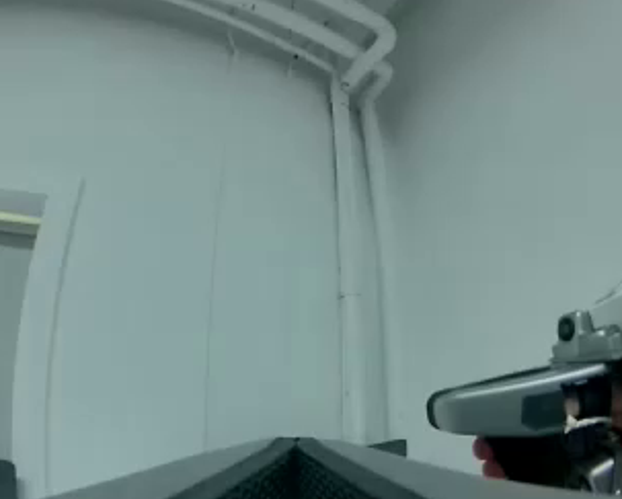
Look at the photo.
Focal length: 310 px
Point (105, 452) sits 65.3 centimeters from the camera.
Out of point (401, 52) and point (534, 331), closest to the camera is point (534, 331).
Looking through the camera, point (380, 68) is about 159.0 centimeters away.
